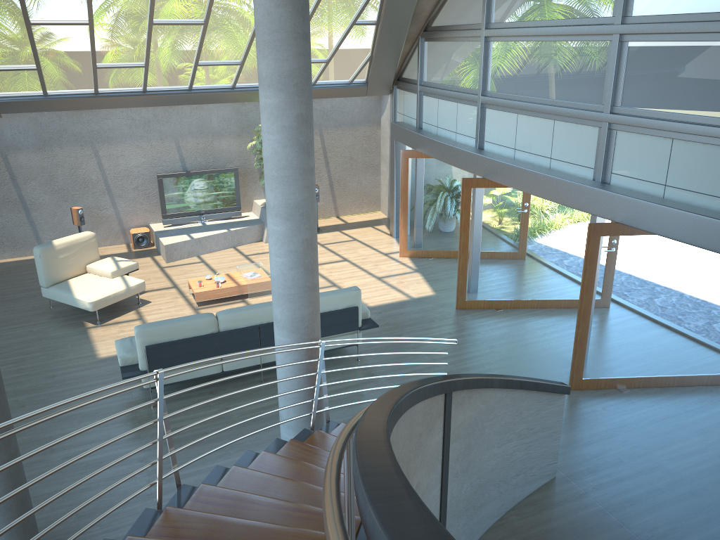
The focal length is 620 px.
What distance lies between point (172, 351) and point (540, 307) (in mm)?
5363

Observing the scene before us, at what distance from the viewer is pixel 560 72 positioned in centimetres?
728

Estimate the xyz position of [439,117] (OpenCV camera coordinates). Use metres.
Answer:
(1.32, -2.55, 10.39)

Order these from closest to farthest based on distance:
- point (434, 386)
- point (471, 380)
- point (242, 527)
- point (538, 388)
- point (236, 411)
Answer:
point (242, 527) → point (434, 386) → point (471, 380) → point (538, 388) → point (236, 411)

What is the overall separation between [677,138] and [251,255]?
7.75 m

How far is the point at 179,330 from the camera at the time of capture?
6777 millimetres

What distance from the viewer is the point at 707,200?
5800 millimetres

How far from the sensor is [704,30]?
18.1 ft

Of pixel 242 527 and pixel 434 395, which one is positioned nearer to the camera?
pixel 242 527

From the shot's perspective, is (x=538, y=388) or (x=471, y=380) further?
(x=538, y=388)

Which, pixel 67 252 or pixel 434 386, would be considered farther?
pixel 67 252

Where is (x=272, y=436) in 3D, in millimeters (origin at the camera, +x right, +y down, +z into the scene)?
(-892, 1694, 6351)

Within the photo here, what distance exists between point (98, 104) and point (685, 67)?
891cm

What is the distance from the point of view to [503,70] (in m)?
8.34

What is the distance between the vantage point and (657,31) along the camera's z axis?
233 inches

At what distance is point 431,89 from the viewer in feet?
34.3

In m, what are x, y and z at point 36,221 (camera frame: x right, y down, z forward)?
(-6.06, -0.92, 11.68)

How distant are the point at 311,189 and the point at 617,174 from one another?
3772 mm

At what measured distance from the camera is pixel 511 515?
17.2 feet

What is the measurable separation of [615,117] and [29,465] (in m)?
6.81

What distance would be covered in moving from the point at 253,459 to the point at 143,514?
3.55 feet

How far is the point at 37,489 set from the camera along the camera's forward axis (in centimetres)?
562

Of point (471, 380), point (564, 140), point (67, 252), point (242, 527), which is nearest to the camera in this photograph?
point (242, 527)
